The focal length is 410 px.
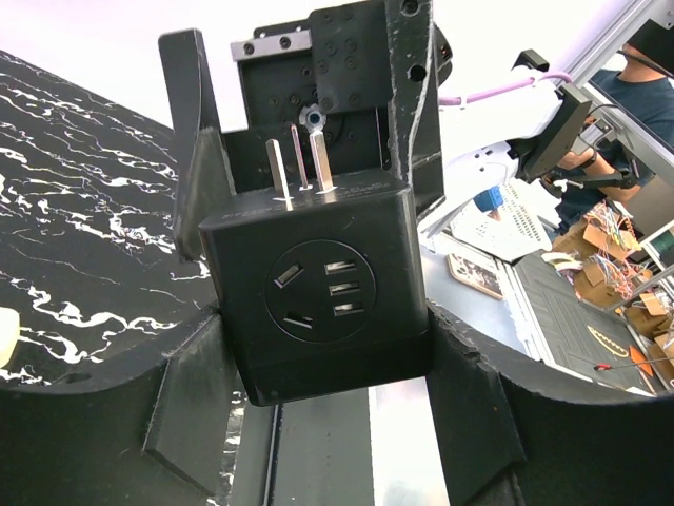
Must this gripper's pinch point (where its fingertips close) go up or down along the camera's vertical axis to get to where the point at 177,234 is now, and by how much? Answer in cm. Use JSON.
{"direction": "up", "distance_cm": 2.8}

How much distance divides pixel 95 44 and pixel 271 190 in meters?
0.707

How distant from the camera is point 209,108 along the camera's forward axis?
0.674 ft

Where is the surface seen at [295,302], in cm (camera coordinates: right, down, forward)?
(-1.2, 1.3, 11.5)

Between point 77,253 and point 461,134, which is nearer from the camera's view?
point 461,134

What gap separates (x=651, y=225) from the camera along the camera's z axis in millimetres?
3742

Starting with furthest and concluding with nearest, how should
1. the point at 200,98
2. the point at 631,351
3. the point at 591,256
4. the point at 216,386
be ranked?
1. the point at 591,256
2. the point at 631,351
3. the point at 200,98
4. the point at 216,386

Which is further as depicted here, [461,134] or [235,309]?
[461,134]

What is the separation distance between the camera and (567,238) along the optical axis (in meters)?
3.540

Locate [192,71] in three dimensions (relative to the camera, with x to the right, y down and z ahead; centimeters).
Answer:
(-7.3, -9.3, 20.4)

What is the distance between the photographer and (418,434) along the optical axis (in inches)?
21.48

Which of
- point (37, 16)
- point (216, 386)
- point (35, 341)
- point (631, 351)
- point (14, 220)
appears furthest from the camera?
point (631, 351)

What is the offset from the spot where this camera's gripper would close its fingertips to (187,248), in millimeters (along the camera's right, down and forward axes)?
(-59, -23, 17)

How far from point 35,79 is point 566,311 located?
10.905 feet

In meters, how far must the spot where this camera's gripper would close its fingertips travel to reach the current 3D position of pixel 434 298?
0.649

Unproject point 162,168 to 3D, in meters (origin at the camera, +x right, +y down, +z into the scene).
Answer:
(-0.270, -0.136, 0.628)

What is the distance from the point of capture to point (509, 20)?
0.653 m

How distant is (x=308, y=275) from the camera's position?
0.370ft

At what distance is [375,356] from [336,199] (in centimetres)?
4.8

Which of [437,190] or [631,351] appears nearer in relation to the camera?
[437,190]

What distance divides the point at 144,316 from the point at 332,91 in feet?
1.175

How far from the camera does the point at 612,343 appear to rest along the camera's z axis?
3109mm

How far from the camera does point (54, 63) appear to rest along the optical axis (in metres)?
0.652

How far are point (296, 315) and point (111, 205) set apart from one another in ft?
1.679

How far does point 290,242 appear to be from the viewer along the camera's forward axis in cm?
11.0

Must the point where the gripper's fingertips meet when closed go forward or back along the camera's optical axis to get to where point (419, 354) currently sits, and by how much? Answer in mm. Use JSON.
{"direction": "back", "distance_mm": 26}

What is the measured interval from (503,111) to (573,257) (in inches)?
145.66
